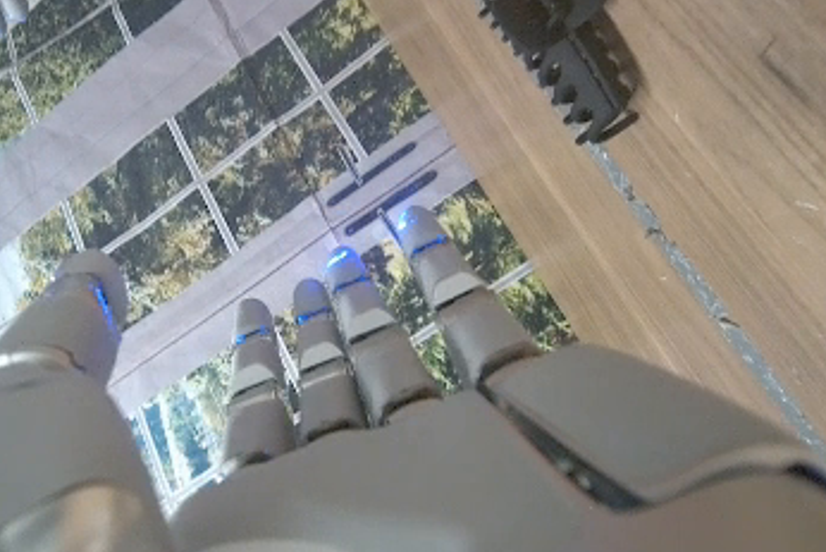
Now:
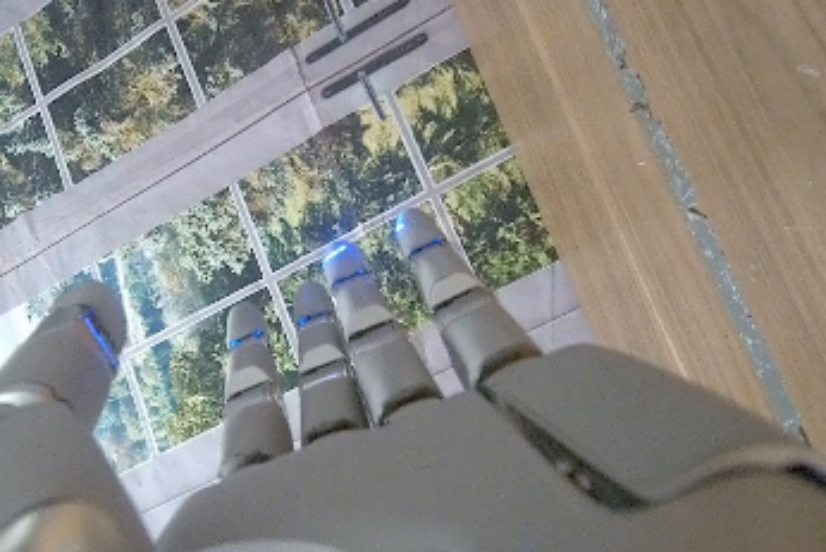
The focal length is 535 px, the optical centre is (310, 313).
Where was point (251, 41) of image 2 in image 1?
[276, 193]
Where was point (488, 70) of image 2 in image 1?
[496, 196]
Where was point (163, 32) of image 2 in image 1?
[196, 193]
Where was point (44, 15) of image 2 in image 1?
[89, 189]
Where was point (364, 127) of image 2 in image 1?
[387, 258]
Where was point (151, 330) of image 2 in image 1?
[197, 469]
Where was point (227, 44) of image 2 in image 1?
[255, 197]
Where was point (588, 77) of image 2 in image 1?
[598, 206]
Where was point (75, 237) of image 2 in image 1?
[120, 386]
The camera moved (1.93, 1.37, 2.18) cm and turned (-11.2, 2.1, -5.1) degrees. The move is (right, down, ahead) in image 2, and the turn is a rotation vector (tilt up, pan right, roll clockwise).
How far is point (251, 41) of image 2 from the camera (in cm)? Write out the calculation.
Same point in image 1: (276, 193)
Lens distortion: small, but non-square pixels can throw off triangulation
Estimated depth ≈ 62.1 cm
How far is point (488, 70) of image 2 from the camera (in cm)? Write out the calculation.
Same point in image 1: (496, 196)
Lens distortion: small, but non-square pixels can throw off triangulation
Estimated depth ≈ 52.3 cm
